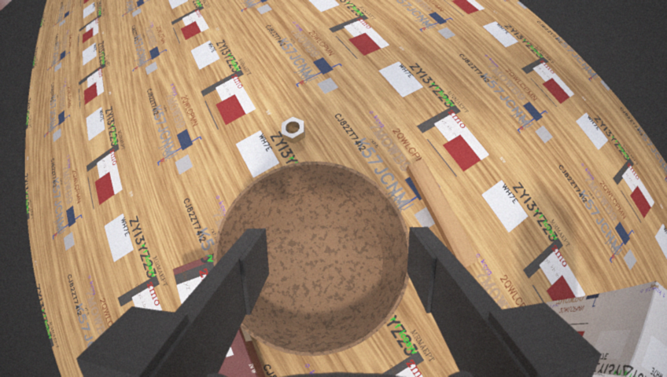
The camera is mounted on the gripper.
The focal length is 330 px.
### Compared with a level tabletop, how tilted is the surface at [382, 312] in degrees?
71 degrees.

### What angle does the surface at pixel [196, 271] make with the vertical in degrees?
90 degrees.

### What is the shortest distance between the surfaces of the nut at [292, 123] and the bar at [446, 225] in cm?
9.2 centimetres.

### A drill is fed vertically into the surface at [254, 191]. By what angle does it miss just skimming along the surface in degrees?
17 degrees.

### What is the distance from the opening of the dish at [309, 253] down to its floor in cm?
3.3 centimetres.

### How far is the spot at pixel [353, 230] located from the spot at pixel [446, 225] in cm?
7.2 centimetres.

